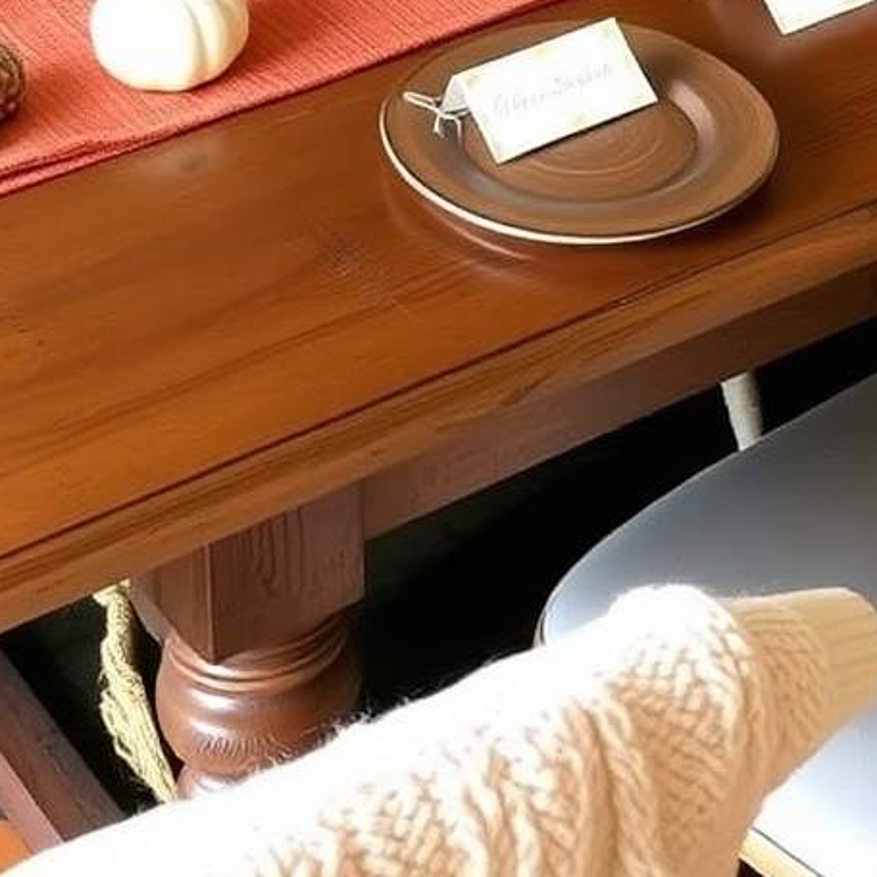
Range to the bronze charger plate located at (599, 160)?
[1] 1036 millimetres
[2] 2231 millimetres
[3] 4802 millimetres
2
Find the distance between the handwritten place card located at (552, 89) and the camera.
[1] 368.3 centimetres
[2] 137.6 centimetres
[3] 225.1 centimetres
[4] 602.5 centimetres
3
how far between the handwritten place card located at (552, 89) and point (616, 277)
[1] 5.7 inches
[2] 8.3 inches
1
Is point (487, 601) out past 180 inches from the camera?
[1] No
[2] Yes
1
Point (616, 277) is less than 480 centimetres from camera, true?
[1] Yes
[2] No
1
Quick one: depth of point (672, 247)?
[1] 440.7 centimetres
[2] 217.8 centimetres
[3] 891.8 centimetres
2
